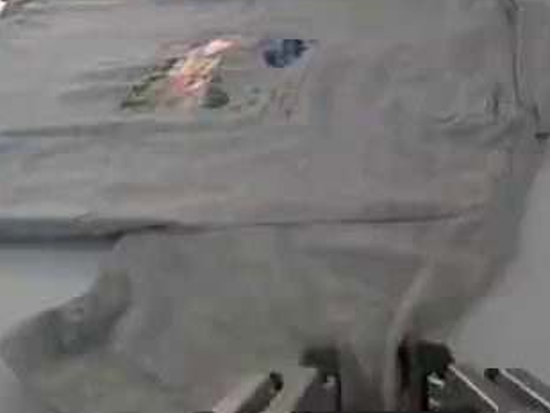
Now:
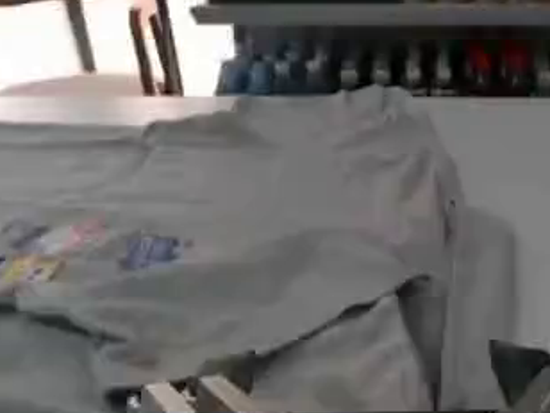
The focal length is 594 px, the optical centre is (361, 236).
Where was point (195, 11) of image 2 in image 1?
out of view
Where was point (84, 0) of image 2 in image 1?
out of view
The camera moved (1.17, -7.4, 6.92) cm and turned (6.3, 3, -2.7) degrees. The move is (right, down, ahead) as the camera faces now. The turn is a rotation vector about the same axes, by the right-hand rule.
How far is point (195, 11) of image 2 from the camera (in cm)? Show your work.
Match in image 1: out of view, so can't triangulate
Depth by eye: about 129.5 cm
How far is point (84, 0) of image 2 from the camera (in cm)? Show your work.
Match in image 1: out of view, so can't triangulate
Depth by eye: about 191.0 cm
